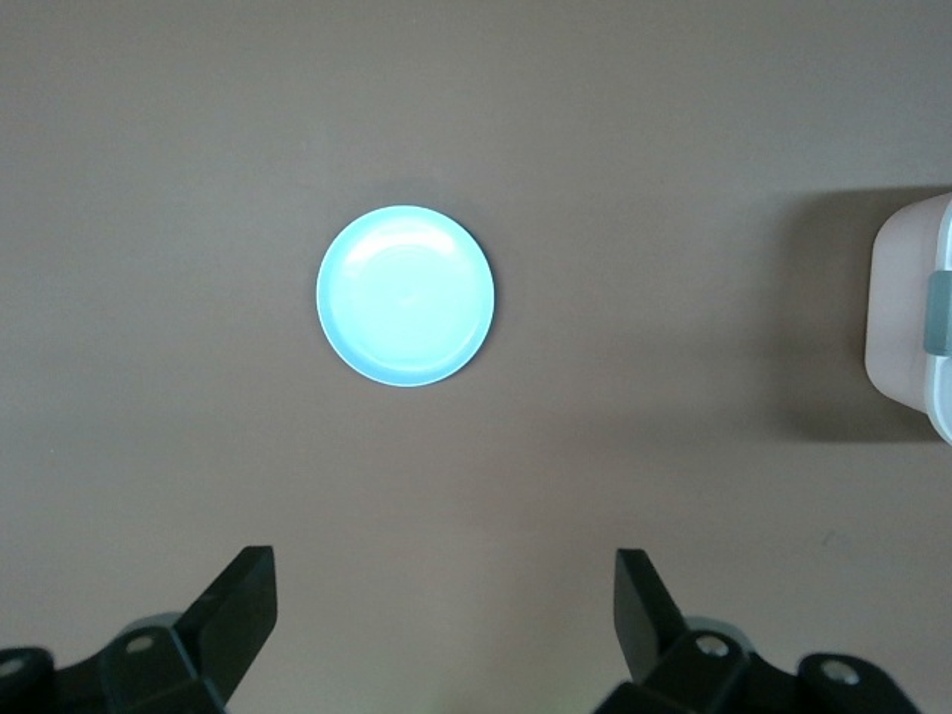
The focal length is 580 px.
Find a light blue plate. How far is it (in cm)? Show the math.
Pixel: (405, 278)
Opposite edges: (405, 206), (405, 386)
Size in pixels = 386 − 206 = 180 px
Actual size ≈ 18.6 cm
Distance = focal length × actual size ÷ size in pixels = 580 × 18.6 ÷ 180 = 59.9 cm
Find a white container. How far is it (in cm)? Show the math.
Pixel: (911, 283)
Opposite edges: (908, 207), (908, 405)
Size in pixels = 405 − 207 = 198 px
Actual size ≈ 17.9 cm
Distance = focal length × actual size ÷ size in pixels = 580 × 17.9 ÷ 198 = 52.4 cm
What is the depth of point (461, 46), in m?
0.569
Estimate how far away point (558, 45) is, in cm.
56.4
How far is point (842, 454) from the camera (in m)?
0.608
